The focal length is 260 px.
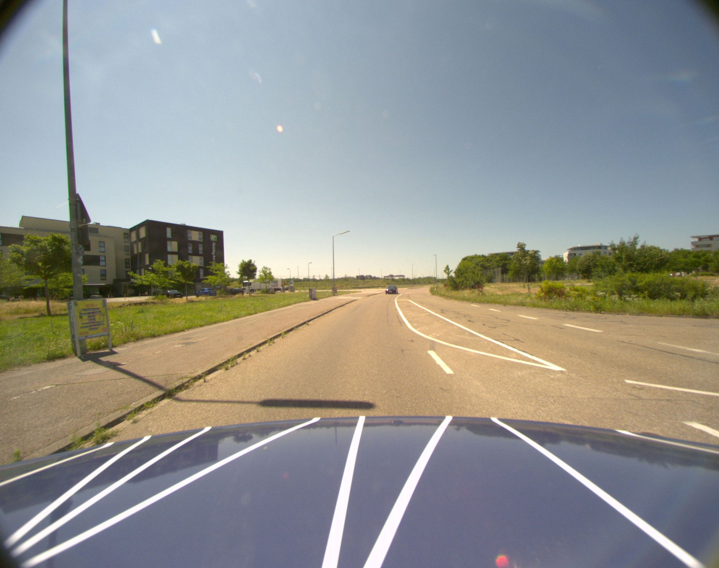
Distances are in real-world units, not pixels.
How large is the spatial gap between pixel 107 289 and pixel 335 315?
76.6m

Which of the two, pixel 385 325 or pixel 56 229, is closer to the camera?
pixel 385 325

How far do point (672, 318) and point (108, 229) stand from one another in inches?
3406

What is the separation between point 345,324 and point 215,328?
5.17 meters

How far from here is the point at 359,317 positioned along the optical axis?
43.1 feet

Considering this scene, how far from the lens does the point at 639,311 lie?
1208 centimetres

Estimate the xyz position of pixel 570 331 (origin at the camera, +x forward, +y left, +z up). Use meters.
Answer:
(9.13, -7.60, -1.71)

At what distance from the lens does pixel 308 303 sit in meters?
22.0

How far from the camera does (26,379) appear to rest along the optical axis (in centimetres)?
482

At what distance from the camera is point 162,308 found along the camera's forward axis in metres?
20.5

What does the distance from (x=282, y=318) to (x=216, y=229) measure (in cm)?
6411

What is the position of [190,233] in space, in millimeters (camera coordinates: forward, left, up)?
(62683, 40752, 12004)

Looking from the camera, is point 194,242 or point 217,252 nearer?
point 194,242

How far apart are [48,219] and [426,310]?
251 ft

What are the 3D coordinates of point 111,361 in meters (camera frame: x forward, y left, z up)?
(5.99, 5.74, -1.78)

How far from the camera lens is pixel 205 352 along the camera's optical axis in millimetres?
6393

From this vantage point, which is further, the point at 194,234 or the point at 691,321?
the point at 194,234

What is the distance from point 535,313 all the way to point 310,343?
13.6m

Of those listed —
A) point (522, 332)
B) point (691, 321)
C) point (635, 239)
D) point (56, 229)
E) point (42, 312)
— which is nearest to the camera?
point (522, 332)

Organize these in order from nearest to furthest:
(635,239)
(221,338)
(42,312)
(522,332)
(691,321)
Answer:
(221,338), (522,332), (691,321), (635,239), (42,312)

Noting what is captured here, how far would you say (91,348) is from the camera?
6322 mm

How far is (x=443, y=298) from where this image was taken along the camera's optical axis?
94.5 ft

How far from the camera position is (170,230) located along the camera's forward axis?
190ft
